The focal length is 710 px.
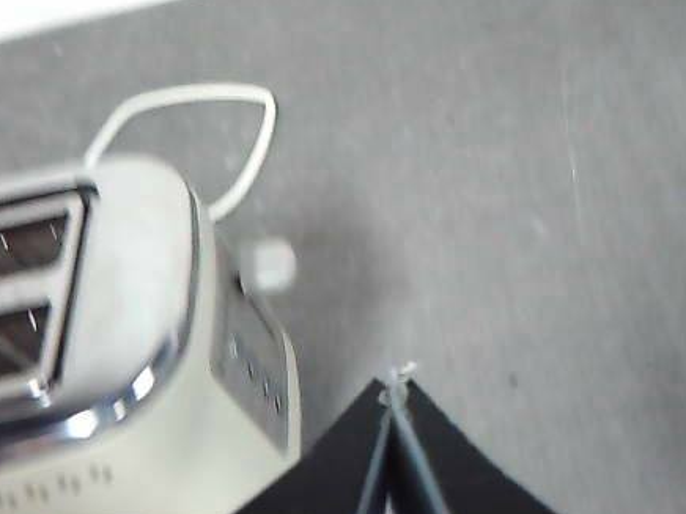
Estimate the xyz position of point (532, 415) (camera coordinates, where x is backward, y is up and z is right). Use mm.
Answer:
(-410, -94, 111)

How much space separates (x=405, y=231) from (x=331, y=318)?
85mm

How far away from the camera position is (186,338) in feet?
0.957

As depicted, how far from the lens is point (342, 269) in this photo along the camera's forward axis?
0.508 m

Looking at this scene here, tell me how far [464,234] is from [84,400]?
297 mm

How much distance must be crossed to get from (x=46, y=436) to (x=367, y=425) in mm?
203

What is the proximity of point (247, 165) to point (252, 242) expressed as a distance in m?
0.081

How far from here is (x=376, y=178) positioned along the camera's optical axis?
55.2 cm

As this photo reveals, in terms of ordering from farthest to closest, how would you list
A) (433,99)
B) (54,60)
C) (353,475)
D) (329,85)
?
1. (54,60)
2. (329,85)
3. (433,99)
4. (353,475)

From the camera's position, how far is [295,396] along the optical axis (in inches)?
16.39

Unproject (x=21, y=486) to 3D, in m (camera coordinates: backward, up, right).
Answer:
(-0.283, -0.088, -0.122)

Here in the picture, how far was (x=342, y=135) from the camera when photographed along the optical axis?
0.589 metres

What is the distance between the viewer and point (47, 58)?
756 mm

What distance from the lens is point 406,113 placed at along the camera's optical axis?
58.5 centimetres

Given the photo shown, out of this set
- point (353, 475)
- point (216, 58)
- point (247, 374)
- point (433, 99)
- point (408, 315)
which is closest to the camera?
point (353, 475)

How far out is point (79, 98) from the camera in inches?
27.71

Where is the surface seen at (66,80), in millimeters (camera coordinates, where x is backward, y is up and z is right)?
(-725, 173, -269)

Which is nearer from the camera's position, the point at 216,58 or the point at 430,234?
the point at 430,234

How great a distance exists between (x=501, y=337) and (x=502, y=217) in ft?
0.318

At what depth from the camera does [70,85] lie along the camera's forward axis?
2.363 ft

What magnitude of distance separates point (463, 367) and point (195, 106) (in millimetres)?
364

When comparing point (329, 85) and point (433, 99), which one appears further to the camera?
point (329, 85)

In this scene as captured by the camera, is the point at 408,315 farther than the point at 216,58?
No
